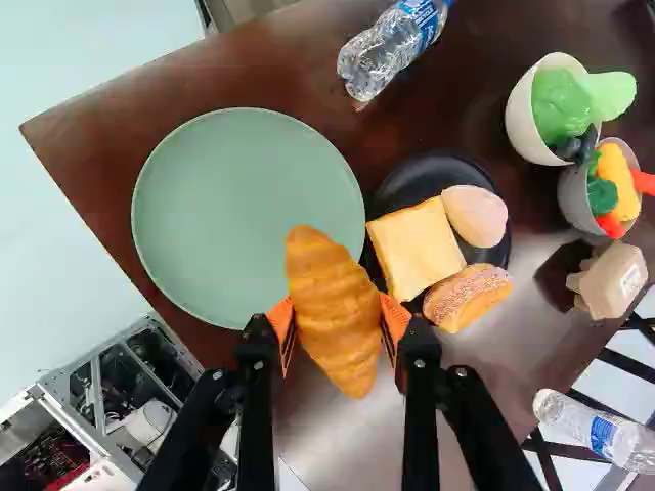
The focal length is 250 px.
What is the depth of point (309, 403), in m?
0.331
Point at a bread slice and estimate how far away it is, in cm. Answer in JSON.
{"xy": [415, 244], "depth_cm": 32.1}
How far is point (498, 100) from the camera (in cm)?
39.7
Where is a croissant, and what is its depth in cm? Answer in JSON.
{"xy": [335, 301], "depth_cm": 16.0}
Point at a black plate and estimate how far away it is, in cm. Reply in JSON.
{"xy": [426, 174], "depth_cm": 35.7}
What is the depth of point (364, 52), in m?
0.279
